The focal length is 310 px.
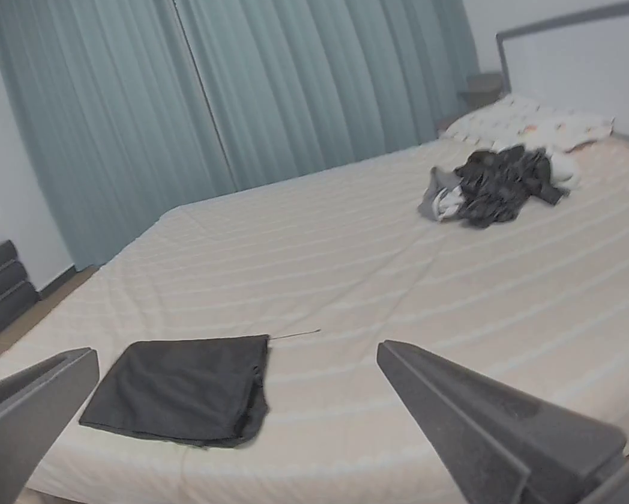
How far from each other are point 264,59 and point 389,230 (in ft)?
4.53

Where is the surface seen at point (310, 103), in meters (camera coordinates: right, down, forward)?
(0.007, -0.868, 1.736)

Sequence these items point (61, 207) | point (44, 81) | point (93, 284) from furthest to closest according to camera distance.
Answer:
point (61, 207)
point (44, 81)
point (93, 284)

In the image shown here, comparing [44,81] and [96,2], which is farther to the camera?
[44,81]

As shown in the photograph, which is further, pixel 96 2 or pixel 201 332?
pixel 96 2

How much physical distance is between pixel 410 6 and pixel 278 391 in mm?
2020

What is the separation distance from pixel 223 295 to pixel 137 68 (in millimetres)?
1752

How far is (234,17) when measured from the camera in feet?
4.80

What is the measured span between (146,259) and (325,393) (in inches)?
34.82

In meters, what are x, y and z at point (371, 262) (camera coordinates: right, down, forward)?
(0.130, 0.024, 0.729)

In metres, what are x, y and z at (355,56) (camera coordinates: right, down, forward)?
(0.287, -1.106, 1.621)

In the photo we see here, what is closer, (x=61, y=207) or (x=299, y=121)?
(x=299, y=121)

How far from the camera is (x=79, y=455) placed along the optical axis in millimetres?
372

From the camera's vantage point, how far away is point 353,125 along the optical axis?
1.81 m

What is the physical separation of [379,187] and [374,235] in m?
0.39

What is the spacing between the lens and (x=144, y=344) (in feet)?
1.85

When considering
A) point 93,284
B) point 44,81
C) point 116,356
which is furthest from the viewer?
point 44,81

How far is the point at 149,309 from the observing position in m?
0.71

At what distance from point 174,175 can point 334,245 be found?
5.004ft

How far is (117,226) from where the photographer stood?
2070mm

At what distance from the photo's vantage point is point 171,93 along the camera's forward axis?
1.65 meters

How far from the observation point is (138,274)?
0.93 m

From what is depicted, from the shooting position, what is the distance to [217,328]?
0.62 meters
